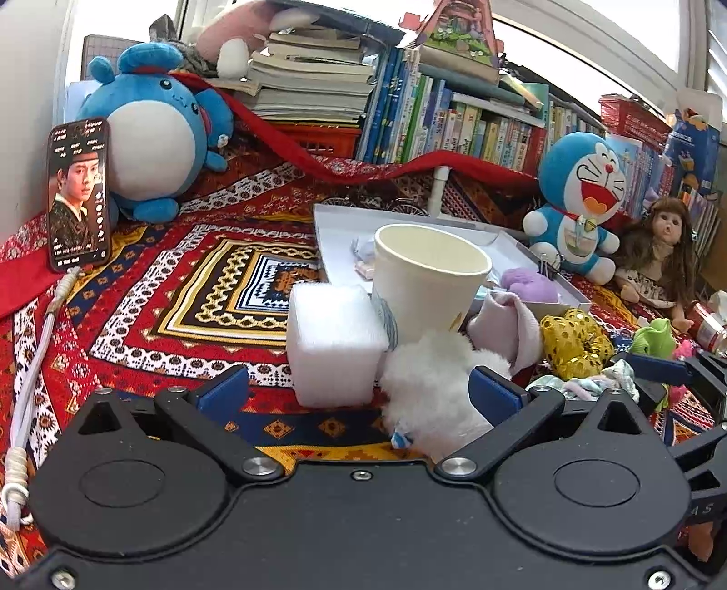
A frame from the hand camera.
Estimate the camera's range to the paper cup at <427, 282>. Measure in cm. Tell me briefly.
Answer: Approximately 18.2cm.
How much farther from the camera is pixel <455, 230> than the patterned cloth at <136, 291> (cm)? Tell me briefly.
Answer: by 24.0cm
Pixel <82, 209> — depth (cm)? Tell me briefly.
Answer: 25.9cm from the camera.
